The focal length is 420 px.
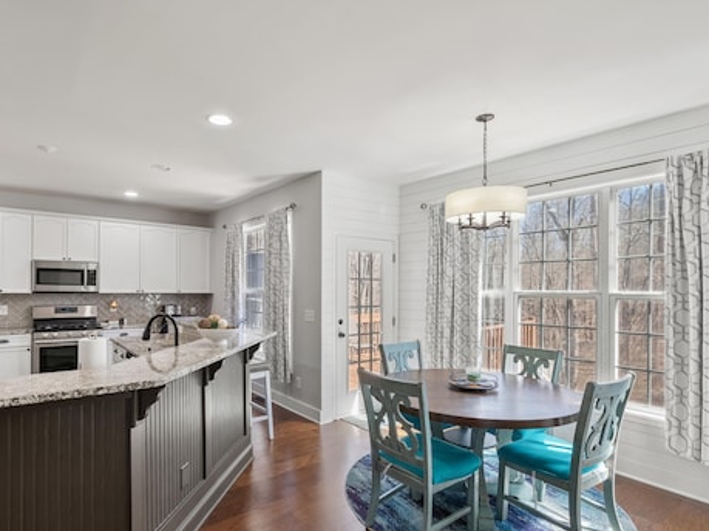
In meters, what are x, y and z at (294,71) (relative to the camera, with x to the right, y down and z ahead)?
(-0.36, -1.12, 2.48)

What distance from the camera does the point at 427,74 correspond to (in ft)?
8.43

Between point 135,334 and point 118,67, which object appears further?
point 135,334

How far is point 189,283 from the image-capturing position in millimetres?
6371

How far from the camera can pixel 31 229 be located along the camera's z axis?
5003 millimetres

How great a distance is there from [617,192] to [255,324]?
423 cm

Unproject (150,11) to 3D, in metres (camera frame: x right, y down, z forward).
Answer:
(-0.93, -1.15, 1.89)

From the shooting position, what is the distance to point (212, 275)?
6626 millimetres

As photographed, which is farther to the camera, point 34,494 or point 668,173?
point 668,173

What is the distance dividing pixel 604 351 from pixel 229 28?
3.56m

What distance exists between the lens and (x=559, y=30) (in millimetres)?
2185

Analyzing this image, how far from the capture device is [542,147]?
392 centimetres

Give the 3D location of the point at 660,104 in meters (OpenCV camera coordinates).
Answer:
(2.05, -1.08, 3.08)

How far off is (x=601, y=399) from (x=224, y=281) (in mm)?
5111

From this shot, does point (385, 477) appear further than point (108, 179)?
No

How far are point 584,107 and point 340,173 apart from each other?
7.58 ft

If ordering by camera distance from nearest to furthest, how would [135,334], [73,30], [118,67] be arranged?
[73,30] → [118,67] → [135,334]

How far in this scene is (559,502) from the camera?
9.37 feet

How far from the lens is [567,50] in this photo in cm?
237

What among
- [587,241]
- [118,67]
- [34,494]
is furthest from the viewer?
[587,241]

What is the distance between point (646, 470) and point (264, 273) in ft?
13.4

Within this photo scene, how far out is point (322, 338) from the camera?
4391 mm

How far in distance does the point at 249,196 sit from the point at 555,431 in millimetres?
4373
